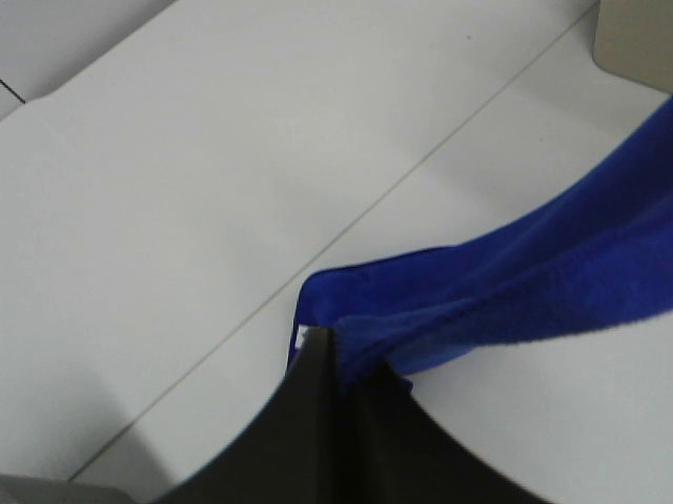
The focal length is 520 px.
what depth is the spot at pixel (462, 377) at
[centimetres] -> 51.2 centimetres.
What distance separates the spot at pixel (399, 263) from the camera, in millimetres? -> 573 millimetres.
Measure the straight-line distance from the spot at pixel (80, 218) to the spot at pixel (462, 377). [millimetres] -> 543 millimetres.
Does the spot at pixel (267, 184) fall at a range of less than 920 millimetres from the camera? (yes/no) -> Yes.
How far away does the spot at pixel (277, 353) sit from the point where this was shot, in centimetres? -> 56.6 centimetres.
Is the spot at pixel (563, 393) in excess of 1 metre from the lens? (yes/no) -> No.
